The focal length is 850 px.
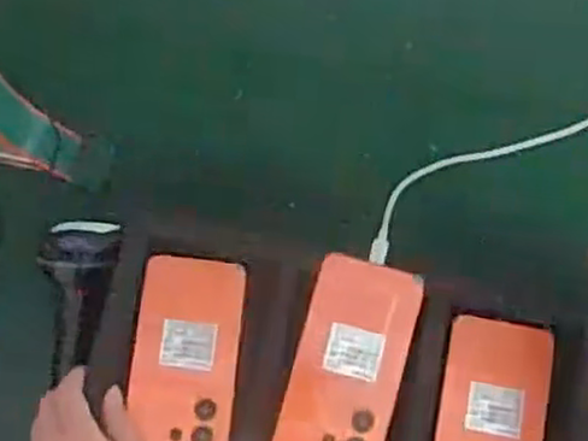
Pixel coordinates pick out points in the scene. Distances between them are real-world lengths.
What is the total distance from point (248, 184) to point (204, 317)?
10.5 centimetres

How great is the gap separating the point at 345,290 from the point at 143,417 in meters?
0.174

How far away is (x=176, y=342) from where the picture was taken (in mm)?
623

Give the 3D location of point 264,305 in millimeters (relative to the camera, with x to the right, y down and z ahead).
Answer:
(-22, 64, 631)

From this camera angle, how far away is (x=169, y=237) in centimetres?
64.5

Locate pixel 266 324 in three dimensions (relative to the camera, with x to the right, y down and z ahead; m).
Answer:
(-0.020, 0.078, 0.627)

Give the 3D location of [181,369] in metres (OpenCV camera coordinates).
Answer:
(-0.083, 0.110, 0.618)

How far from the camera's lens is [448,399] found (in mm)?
627

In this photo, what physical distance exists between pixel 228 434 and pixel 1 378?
0.215 meters

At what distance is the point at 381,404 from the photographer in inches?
24.11

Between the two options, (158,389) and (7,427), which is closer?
(158,389)

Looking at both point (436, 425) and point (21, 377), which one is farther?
point (21, 377)

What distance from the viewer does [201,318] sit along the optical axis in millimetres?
630

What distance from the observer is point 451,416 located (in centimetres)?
62.3

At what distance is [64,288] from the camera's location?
0.653 meters

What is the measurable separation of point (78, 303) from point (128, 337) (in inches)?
2.37

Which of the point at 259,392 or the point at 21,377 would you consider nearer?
the point at 259,392

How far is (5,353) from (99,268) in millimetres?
122

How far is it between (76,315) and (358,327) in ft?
0.720

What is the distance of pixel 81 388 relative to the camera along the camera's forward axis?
1.916ft

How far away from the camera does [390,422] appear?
61.4cm
